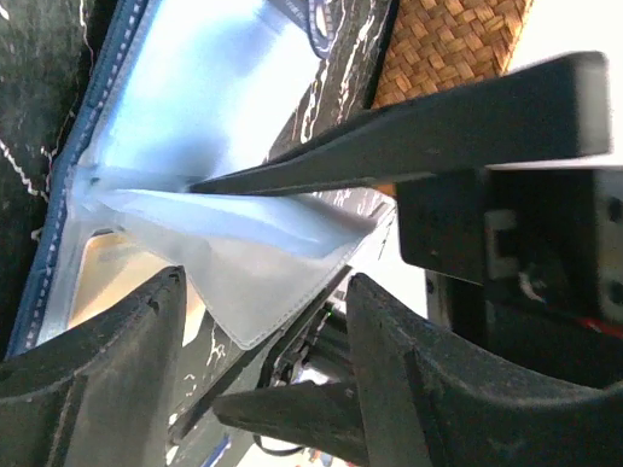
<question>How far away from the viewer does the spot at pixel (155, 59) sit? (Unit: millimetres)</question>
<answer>138 mm.</answer>
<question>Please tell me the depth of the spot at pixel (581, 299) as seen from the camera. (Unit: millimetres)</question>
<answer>143 mm.</answer>
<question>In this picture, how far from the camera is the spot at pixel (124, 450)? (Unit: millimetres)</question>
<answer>88 mm.</answer>
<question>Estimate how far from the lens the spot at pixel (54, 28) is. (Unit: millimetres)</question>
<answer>108 mm.</answer>
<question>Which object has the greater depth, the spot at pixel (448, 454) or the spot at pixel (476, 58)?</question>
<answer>The spot at pixel (476, 58).</answer>
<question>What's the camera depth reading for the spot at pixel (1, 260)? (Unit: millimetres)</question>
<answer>119 mm.</answer>
